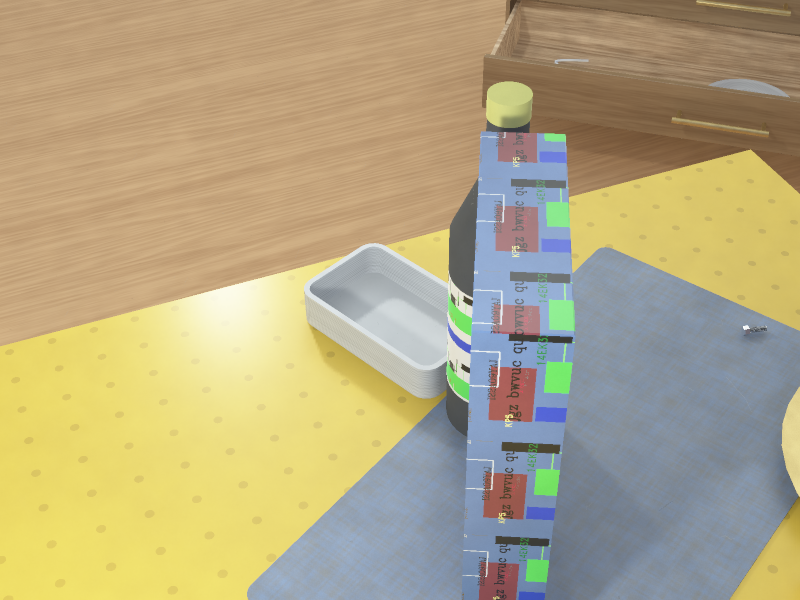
Query: Distance of the box near (517, 364) relative to the tray near (385, 316)? Tell me briefly.
Result: Straight line: 440 mm.
Query: If I'm looking through this camera, how far away is the box near (517, 364)? Tell me briefly.
Result: Approximately 620 mm.
Query: nearer the camera? the spot at pixel (53, 15) or the spot at pixel (578, 345)
Tell me briefly.
Result: The spot at pixel (578, 345), it seems.
Query: Depth order question: does the spot at pixel (539, 515) come after the tray near (385, 316) going away from the camera? Yes or no?
Result: No.
Query: quick q: the spot at pixel (171, 345) farther from cam than the spot at pixel (481, 66)? Yes or no?
Result: No.
Query: Please verify whether the lens is less than 300 mm from the spot at pixel (495, 562). Yes or no?
Result: No.
Query: Roughly how far is the spot at pixel (578, 345) from the spot at pixel (53, 15) in the actual scene? Answer in a sentence.
Result: They're about 2138 mm apart.
Query: How far is the spot at pixel (122, 65) from where the picture was taken? Tell me briefly.
Result: 2613 mm or so.
